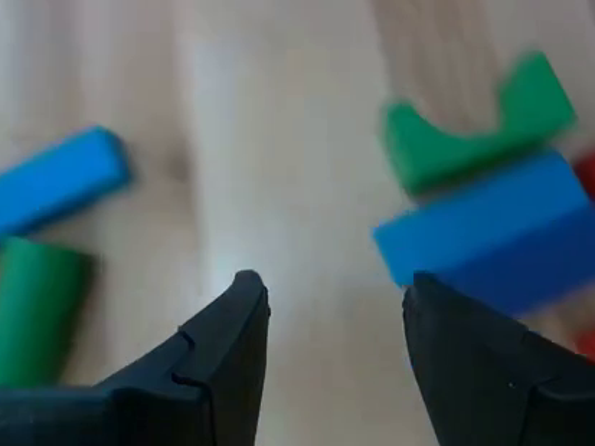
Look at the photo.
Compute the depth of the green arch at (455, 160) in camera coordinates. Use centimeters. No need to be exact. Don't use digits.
seventeen centimetres
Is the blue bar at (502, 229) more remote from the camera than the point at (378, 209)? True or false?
false
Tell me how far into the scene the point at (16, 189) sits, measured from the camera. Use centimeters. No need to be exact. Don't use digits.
nineteen centimetres
